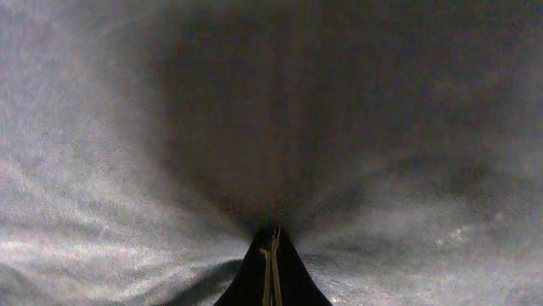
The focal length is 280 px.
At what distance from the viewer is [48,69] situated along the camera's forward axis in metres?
0.083

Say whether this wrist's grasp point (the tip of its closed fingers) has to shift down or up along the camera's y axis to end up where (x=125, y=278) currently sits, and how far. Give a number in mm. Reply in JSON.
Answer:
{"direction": "down", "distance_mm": 18}

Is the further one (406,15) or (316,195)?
(316,195)

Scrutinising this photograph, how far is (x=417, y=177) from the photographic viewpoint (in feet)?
0.285

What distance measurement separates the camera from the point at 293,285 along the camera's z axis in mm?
62

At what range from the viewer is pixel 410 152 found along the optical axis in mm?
84

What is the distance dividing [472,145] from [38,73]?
134mm

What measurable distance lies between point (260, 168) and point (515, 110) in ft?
0.248

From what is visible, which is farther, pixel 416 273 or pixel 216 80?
pixel 416 273

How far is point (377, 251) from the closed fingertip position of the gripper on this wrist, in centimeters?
4.0

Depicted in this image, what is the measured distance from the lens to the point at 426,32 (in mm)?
71

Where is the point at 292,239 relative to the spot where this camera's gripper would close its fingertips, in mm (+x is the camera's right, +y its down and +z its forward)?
(9, -3, 4)

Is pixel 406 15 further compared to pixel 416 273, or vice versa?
pixel 416 273

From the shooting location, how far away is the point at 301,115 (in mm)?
82

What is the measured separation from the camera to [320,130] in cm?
8.4

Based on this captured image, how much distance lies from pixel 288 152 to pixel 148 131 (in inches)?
1.80

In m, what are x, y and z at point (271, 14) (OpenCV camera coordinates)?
(0.001, -0.036, 0.073)

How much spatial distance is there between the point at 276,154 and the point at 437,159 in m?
0.050

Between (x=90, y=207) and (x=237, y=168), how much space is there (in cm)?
6.0

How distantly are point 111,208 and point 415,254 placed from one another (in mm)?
112

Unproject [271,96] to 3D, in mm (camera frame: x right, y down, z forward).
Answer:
(1, -16, 81)

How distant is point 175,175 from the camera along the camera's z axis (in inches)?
3.68

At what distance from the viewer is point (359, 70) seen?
0.250 ft

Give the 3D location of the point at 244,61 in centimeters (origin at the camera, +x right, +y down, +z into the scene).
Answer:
(-0.7, -2.5, 7.8)

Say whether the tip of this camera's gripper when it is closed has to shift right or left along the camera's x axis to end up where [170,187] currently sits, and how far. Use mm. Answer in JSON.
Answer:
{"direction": "left", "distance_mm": 34}
